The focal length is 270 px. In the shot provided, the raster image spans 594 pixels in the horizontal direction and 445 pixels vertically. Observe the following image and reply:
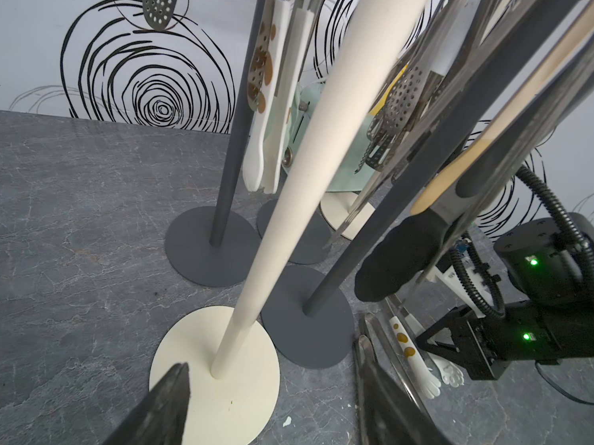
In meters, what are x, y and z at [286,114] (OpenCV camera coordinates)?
(-0.009, -0.075, 0.196)

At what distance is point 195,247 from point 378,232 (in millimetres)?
251

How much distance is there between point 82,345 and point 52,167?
270mm

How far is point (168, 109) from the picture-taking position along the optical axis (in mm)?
540

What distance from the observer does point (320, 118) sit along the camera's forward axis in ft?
0.352

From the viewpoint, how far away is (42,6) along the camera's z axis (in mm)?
365

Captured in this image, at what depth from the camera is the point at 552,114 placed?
154 mm

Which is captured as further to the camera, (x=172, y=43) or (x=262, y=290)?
(x=172, y=43)

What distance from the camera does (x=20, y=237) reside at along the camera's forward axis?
0.953ft

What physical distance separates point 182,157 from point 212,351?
34.0 centimetres

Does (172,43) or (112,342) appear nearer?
(112,342)

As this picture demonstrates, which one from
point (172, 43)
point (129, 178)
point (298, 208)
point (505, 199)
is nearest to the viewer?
point (298, 208)

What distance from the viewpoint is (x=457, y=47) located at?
26.3 centimetres

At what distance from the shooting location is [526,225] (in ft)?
0.987

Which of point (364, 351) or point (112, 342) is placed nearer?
point (112, 342)

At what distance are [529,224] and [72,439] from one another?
473 millimetres

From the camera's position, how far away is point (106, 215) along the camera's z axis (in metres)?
0.353

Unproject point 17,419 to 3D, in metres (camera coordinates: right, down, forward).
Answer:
(-0.239, 0.158, 0.206)

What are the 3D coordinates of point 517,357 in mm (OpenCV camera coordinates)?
(236, 136, 313)

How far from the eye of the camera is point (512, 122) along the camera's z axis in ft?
0.555

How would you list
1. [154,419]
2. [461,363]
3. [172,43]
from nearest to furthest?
1. [154,419]
2. [461,363]
3. [172,43]

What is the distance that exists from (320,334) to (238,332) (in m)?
0.173

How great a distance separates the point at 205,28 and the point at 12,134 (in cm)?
35.8
